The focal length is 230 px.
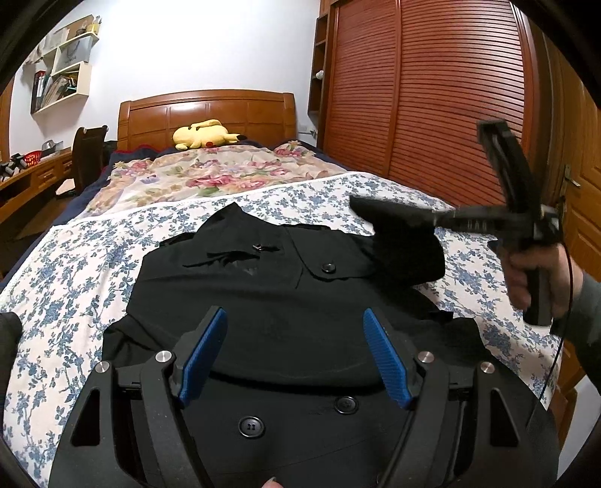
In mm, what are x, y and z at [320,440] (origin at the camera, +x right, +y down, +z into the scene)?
(22, 159, 150)

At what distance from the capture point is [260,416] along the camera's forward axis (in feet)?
0.56

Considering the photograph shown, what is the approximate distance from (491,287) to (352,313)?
0.34 m

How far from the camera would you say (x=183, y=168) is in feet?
3.48

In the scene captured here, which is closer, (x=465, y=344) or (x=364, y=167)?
(x=465, y=344)

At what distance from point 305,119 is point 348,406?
6.799 feet

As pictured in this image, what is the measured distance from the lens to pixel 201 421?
15.6cm

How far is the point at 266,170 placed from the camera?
1021mm

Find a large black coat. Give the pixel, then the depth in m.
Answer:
[271, 300], 0.313 m

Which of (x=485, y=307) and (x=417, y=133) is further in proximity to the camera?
(x=417, y=133)

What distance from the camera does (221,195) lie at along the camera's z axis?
700 millimetres

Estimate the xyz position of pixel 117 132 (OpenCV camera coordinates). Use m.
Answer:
(-1.291, -0.892, 1.151)

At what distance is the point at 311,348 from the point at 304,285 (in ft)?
0.39

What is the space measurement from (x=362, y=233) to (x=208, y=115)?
152.2cm

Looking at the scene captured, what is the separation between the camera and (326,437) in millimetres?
153

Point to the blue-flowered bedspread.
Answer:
(74, 270)

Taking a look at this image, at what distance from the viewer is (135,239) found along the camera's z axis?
1.403 ft

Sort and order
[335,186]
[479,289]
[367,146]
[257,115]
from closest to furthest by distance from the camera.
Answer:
[479,289] → [335,186] → [367,146] → [257,115]

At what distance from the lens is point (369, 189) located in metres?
0.73
